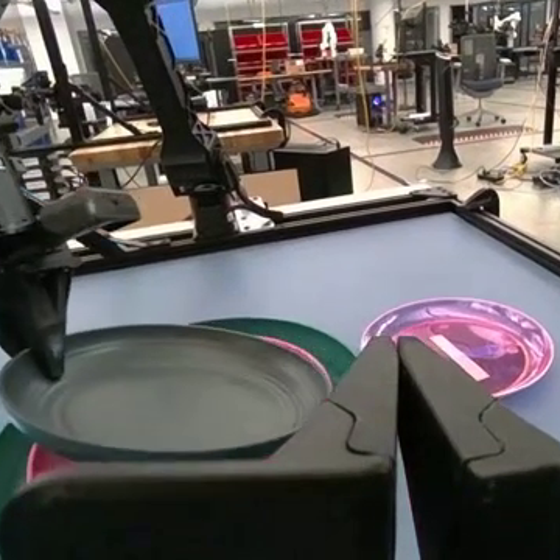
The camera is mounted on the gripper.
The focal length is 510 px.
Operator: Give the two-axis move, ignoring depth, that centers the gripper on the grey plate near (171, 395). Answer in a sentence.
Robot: Move the gripper 4.7 inches to the left and 4.8 inches down.
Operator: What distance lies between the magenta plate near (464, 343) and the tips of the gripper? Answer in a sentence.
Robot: The fingertips are 14.2 inches from the magenta plate near (464, 343).
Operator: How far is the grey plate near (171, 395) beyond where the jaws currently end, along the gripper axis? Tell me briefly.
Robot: About 6.6 inches.
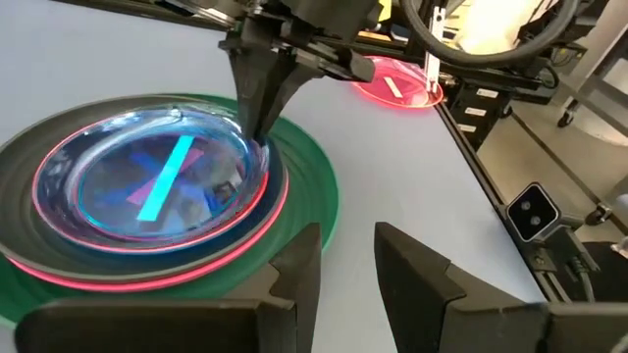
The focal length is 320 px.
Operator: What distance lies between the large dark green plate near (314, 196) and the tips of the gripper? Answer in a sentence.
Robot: The fingertips are 6.3 inches from the large dark green plate near (314, 196).
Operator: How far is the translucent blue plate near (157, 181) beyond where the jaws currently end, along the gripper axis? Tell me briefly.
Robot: About 5.0 inches.
